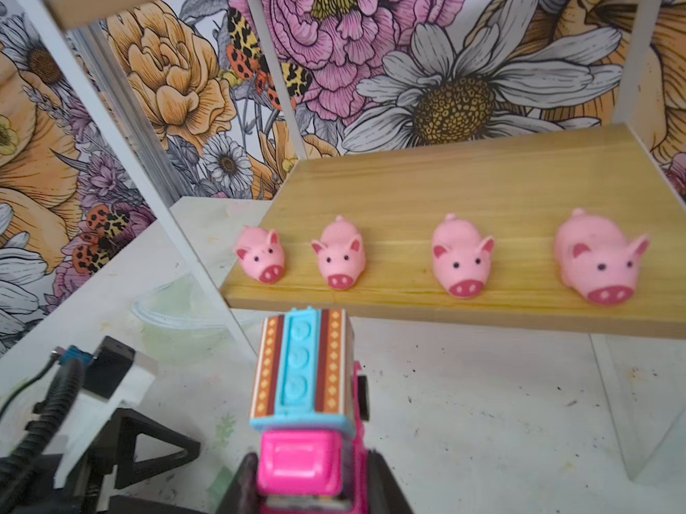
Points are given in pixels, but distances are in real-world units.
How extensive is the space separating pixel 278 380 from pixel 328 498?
1.06 inches

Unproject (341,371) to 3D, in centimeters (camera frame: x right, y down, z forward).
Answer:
(-0.1, 2.7, 8.5)

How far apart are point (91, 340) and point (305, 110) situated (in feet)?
1.546

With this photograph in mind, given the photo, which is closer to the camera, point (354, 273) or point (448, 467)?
point (354, 273)

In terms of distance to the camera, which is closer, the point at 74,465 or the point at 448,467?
the point at 74,465

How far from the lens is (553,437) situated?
29.3 cm

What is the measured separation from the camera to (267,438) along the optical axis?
0.081 metres

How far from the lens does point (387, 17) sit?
1.465 feet

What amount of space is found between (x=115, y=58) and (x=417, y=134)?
23.44 inches

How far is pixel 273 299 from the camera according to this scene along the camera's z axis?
0.774 ft

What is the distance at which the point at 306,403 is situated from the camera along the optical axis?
81mm

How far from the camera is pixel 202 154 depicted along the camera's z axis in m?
0.726

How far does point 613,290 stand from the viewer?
0.570 ft

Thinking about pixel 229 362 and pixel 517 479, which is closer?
pixel 517 479

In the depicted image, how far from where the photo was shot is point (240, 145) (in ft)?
2.193

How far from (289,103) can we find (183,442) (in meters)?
0.332

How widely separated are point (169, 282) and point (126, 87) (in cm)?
41.3

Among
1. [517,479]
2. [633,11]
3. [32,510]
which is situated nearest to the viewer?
[32,510]

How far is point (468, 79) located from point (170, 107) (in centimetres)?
55.5

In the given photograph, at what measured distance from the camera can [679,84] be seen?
38.7cm

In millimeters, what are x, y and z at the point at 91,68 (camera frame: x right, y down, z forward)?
(-480, -334, 637)

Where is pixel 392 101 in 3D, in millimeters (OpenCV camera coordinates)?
(67, -202, 505)

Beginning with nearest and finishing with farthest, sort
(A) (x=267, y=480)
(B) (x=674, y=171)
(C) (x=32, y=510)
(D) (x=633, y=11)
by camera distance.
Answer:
(A) (x=267, y=480) → (C) (x=32, y=510) → (D) (x=633, y=11) → (B) (x=674, y=171)
